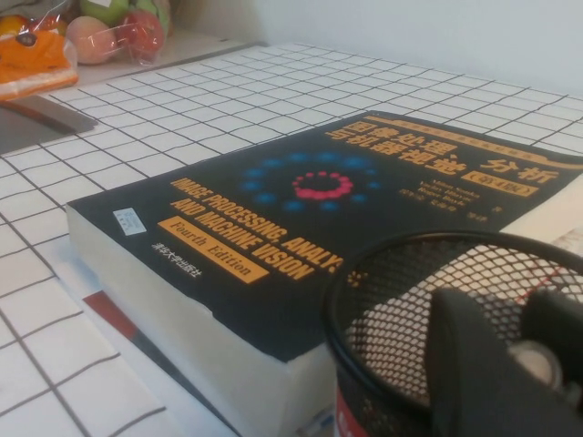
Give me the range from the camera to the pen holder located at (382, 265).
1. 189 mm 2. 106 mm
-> 1.
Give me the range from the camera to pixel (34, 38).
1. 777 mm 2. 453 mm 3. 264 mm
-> 1.
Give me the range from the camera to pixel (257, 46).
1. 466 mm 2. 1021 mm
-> 2.
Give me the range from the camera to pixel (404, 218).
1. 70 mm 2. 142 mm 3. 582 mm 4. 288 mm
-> 4.
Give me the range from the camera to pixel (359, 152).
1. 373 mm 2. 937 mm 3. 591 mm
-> 1.
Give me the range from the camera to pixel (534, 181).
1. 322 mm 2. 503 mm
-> 1.
